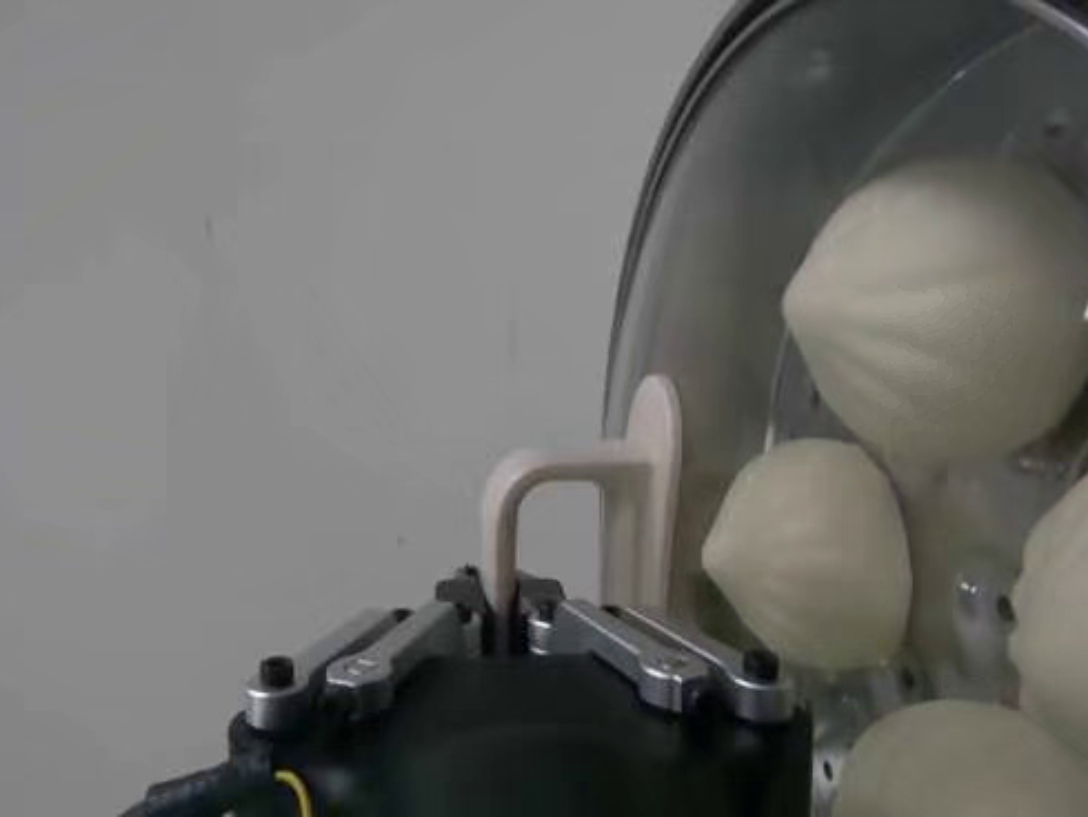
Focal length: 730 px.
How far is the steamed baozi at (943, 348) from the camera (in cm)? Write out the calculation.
Real size ≈ 7.2 cm
Edge pixels: (943, 160), (943, 458)
Size in pixels = 458 − 160 = 298 px
Distance from the camera = focal length × real size ÷ size in pixels = 730 × 7.2 ÷ 298 = 17.6 cm
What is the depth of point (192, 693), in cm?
53.0
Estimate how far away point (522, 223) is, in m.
0.515
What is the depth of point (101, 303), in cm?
51.0
